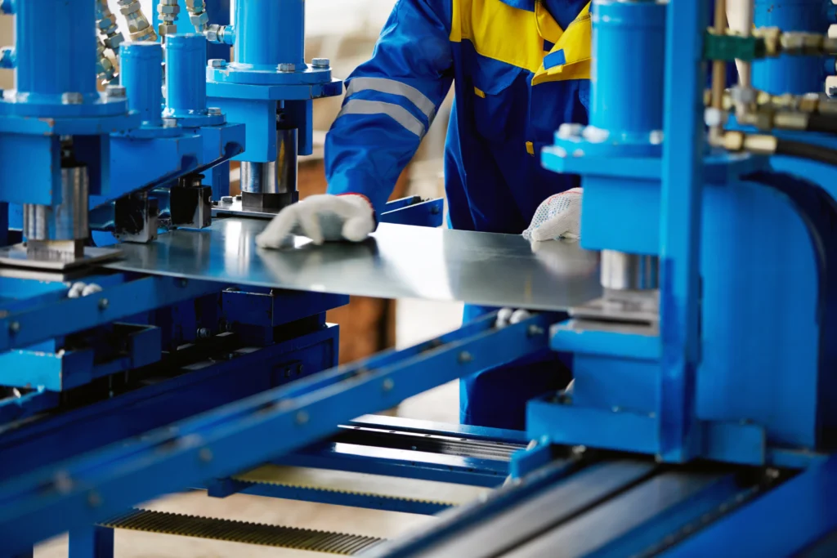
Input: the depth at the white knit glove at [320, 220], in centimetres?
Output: 269 centimeters
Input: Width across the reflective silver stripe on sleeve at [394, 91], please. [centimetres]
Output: 2 centimeters
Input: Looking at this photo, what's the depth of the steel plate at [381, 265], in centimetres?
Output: 257 centimeters
